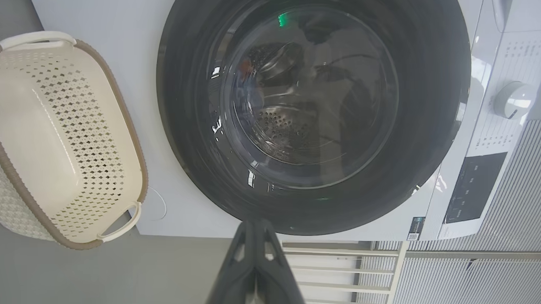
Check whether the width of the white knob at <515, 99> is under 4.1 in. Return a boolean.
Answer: true
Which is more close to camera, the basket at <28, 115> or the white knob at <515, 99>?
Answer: white knob
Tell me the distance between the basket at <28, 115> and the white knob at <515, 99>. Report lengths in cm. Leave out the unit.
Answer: 73.7
